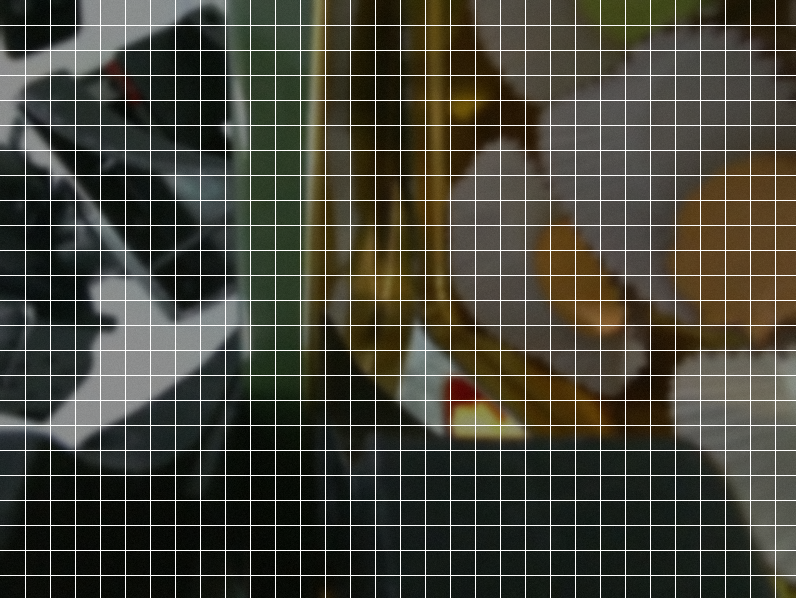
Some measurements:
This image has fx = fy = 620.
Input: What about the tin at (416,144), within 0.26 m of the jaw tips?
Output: yes
